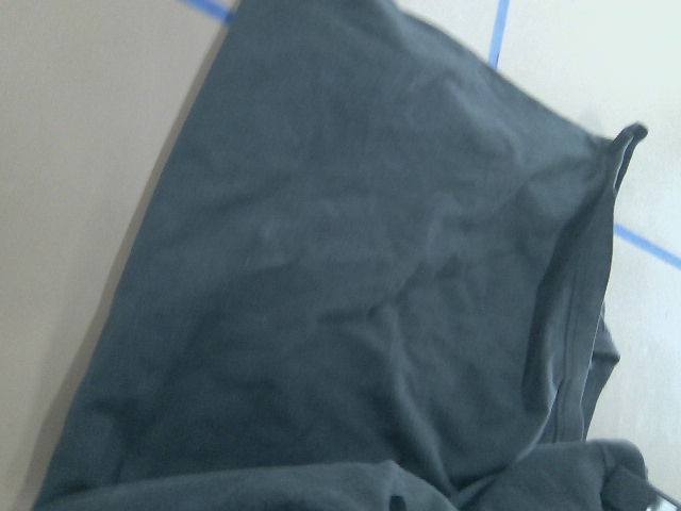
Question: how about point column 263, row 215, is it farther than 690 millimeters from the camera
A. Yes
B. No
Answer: B

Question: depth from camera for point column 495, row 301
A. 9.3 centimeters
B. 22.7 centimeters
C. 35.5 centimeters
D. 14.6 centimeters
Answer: C

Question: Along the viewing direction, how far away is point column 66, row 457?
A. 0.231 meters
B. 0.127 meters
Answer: A

